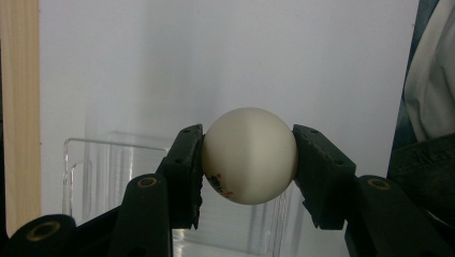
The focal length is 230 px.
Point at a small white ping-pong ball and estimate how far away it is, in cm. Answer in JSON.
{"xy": [248, 157], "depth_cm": 7.4}
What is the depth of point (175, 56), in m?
0.32
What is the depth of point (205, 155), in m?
0.08
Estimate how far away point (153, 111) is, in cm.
33.4
